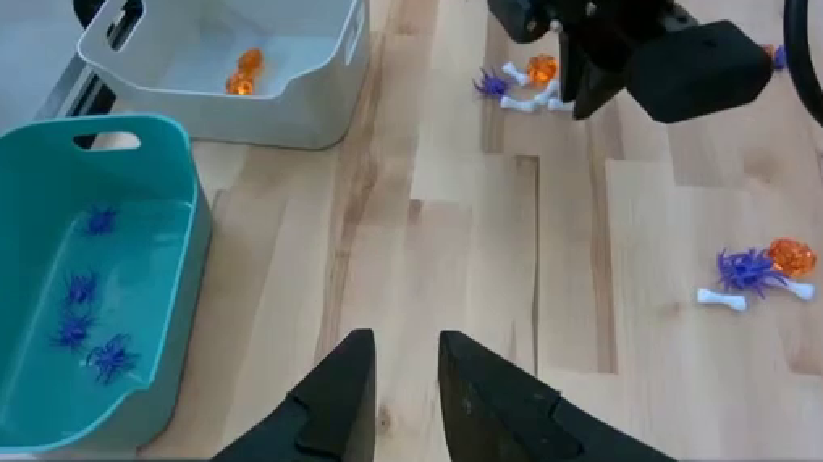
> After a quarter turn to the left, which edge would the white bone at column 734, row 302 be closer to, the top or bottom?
top
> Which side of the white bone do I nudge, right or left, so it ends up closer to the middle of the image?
right
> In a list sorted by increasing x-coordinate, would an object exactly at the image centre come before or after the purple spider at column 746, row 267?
before
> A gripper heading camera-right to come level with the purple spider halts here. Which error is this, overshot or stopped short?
stopped short
